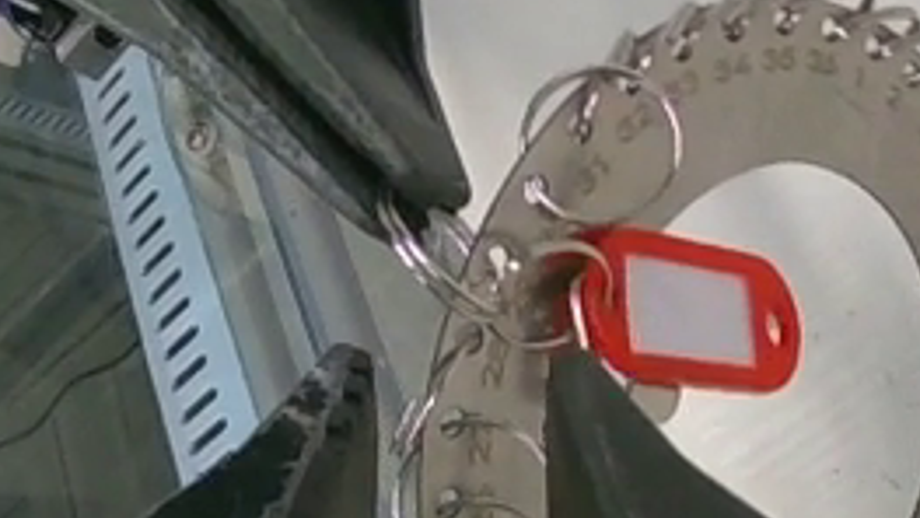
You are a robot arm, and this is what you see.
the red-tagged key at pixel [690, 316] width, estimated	21 mm
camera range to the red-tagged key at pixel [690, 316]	188 mm
